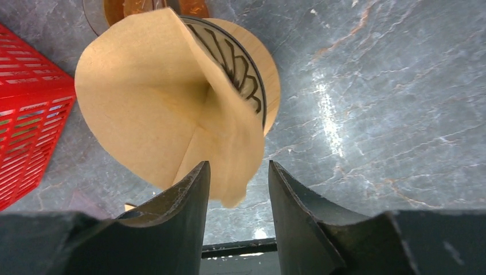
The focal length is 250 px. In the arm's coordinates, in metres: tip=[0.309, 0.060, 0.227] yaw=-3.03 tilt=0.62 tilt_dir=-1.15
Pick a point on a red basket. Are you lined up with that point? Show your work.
Red basket: pixel (38, 95)
Where the gripper would land if lowered straight down: (243, 157)
Gap right in the image ≈ -0.293 m
Gap up in the image ≈ 0.021 m
Image right, in the arm's axes = (cos(yaw), sin(yaw)) = (cos(-3.03), sin(-3.03)) = (-0.994, -0.111)
Image up, in the arm's axes = (-sin(yaw), cos(yaw)) = (0.111, -0.994)
Move = gap right * image right + gap up * image up = -0.293 * (-0.994, -0.111) + 0.021 * (0.111, -0.994) = (0.294, 0.012) m
Target = tip + move = (0.309, 0.060) + (0.294, 0.012) = (0.603, 0.072) m
Length of the move = sqrt(0.294^2 + 0.012^2) = 0.294 m
Lined up (within 0.02 m)? 0.294 >= 0.02, so no
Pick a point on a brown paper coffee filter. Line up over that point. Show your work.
Brown paper coffee filter: pixel (169, 117)
Where the gripper would land if lowered straight down: (243, 157)
Gap right in the image ≈ -0.059 m
Gap up in the image ≈ 0.022 m
Image right, in the arm's axes = (cos(yaw), sin(yaw)) = (cos(-3.03), sin(-3.03)) = (-0.994, -0.111)
Image up, in the arm's axes = (-sin(yaw), cos(yaw)) = (0.111, -0.994)
Move = gap right * image right + gap up * image up = -0.059 * (-0.994, -0.111) + 0.022 * (0.111, -0.994) = (0.061, -0.015) m
Target = tip + move = (0.309, 0.060) + (0.061, -0.015) = (0.370, 0.045) m
Length of the move = sqrt(0.061^2 + (-0.015)^2) = 0.063 m
Already lined up (within 0.02 m)? 0.063 >= 0.02, so no
